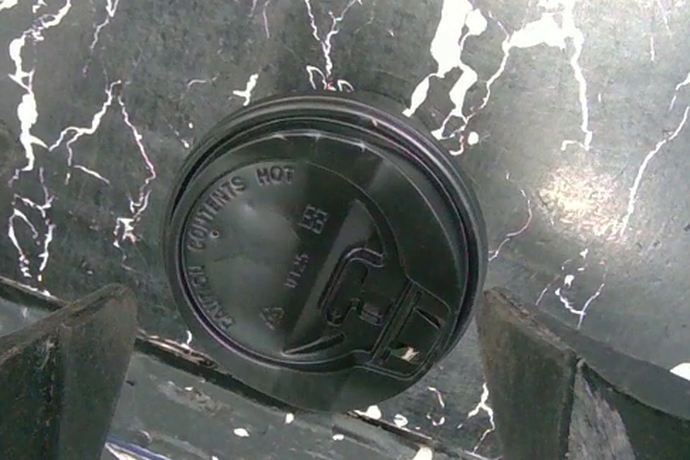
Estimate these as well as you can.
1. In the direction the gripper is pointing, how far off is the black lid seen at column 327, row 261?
1.2 centimetres
